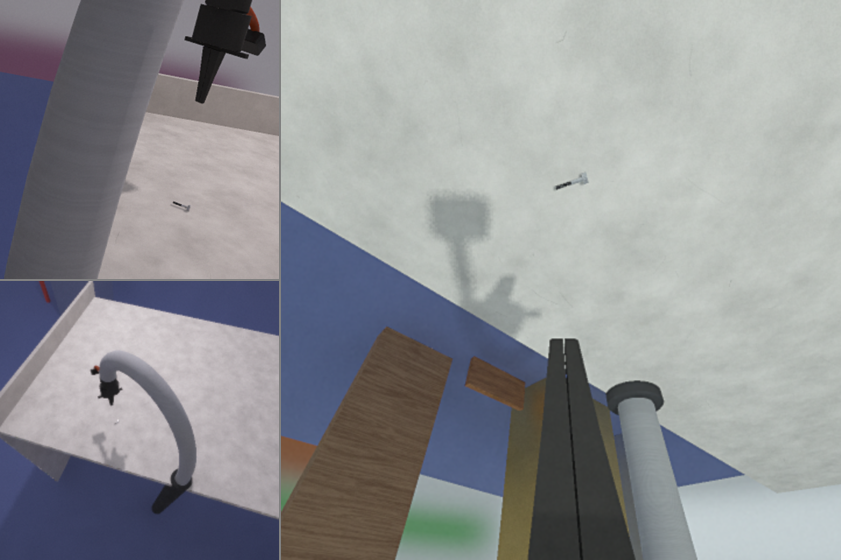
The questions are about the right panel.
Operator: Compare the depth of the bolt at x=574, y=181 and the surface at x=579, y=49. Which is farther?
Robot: The bolt at x=574, y=181
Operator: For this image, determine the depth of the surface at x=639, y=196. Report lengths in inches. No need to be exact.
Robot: Roughly 11 in
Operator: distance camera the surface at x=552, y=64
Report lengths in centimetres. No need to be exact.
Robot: Roughly 20 cm
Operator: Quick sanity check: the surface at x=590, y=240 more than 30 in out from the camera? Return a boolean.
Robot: False
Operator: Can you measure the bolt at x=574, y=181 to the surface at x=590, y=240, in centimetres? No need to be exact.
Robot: Roughly 7 cm
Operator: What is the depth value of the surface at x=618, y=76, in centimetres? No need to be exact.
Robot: Roughly 21 cm
